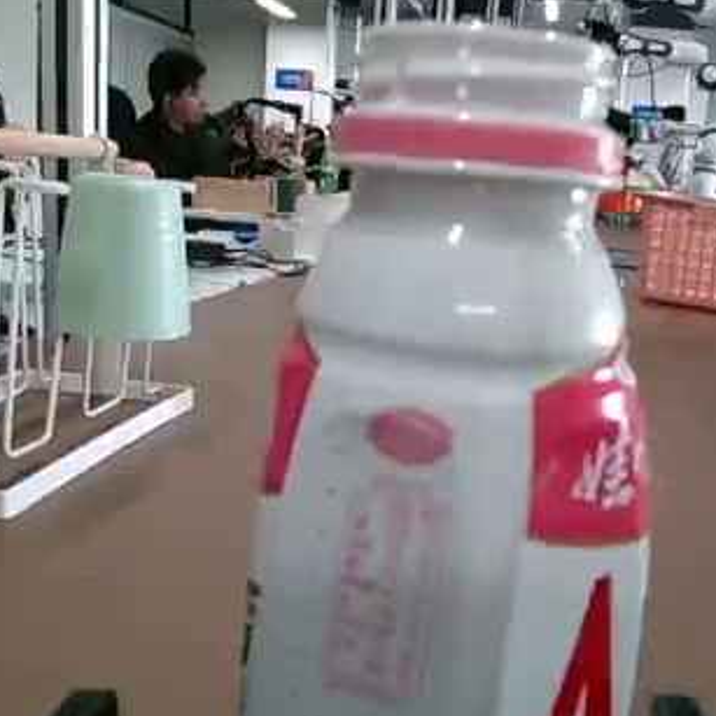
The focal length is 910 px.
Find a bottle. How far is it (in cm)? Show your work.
Pixel: (448, 609)
Endpoints: (261, 481), (651, 519)
Size in the image = sqrt((651 - 261)^2 + (519 - 481)^2) = 392 px
Physical size ≈ 5.4 cm
Distance from the camera = focal length * physical size / size in the image = 910 * 5.4 / 392 = 12.5 cm
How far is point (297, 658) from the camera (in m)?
0.123
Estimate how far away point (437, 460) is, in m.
0.113
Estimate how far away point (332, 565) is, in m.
0.119
